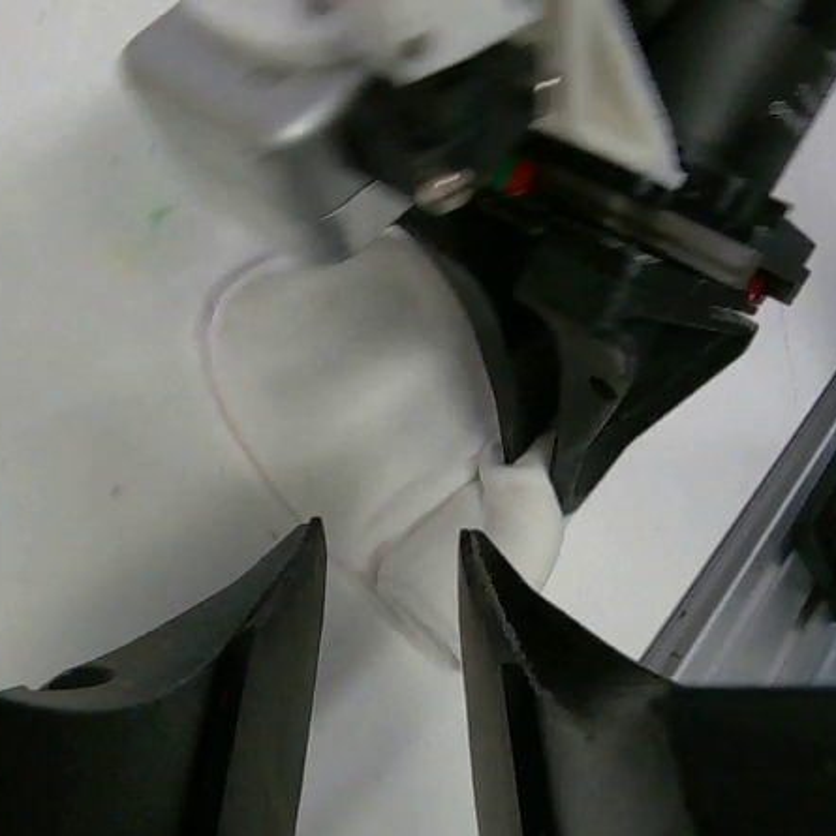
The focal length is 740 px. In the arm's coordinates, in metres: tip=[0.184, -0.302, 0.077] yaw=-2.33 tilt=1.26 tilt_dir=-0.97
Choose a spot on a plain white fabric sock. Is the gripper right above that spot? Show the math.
Plain white fabric sock: at (344, 367)
Where the gripper would land: (267, 580)
Error right in the image: about 0.019 m
Error up in the image: about 0.067 m
Image right, in the arm's axes = (cos(yaw), sin(yaw)) = (cos(-2.33), sin(-2.33)) = (-0.688, -0.725)
Image up, in the arm's axes = (-sin(yaw), cos(yaw)) = (0.725, -0.688)
Move = error right * image right + error up * image up = 0.019 * (-0.688, -0.725) + 0.067 * (0.725, -0.688) = (0.036, -0.060) m
New position = tip + move = (0.184, -0.302) + (0.036, -0.060) = (0.220, -0.362) m
Length of the move = sqrt(0.036^2 + (-0.060)^2) = 0.070 m
Lined up (within 0.02 m)? 0.070 >= 0.02, so no
